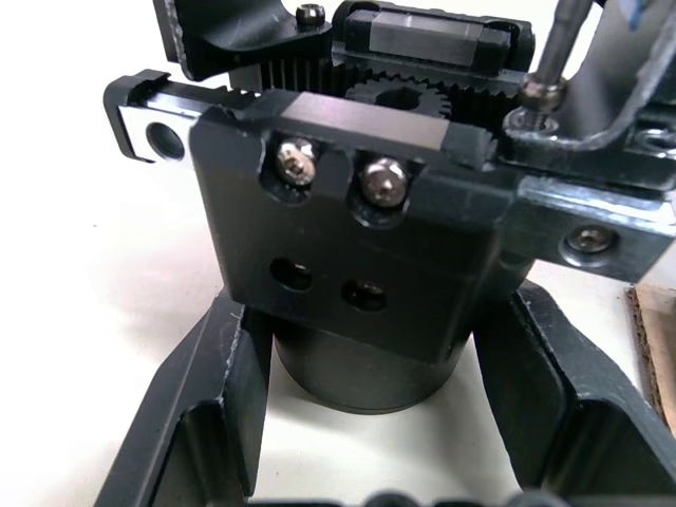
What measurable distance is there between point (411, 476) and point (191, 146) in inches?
2.89

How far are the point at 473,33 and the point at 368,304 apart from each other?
5.0 cm

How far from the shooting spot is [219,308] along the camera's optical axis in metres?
0.071

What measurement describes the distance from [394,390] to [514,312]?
2.6cm

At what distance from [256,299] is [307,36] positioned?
0.143 feet

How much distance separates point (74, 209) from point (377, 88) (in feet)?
0.369

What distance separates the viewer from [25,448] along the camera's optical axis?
8.2 cm

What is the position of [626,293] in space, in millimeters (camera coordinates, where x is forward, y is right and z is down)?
(116, 81, 13)

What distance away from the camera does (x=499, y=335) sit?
0.073 metres

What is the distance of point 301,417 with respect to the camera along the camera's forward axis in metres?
0.090

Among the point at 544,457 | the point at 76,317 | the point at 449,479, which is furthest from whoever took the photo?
the point at 76,317

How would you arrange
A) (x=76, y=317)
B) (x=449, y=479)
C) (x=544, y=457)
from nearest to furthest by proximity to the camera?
1. (x=544, y=457)
2. (x=449, y=479)
3. (x=76, y=317)

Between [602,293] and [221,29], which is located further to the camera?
[602,293]

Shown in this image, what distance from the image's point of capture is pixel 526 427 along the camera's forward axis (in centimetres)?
6.5

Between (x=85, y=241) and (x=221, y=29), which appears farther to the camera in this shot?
(x=85, y=241)

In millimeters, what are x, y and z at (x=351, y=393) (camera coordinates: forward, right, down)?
(79, 3, 28)

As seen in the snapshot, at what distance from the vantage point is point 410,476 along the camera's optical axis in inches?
3.23

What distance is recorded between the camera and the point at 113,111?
0.063 meters

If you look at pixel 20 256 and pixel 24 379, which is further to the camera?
pixel 20 256

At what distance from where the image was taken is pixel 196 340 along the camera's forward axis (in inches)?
2.63

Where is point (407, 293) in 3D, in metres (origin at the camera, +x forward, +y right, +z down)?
(0.051, 0.008, 0.006)

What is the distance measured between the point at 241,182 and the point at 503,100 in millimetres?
45

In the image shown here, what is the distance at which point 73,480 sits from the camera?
0.078 m
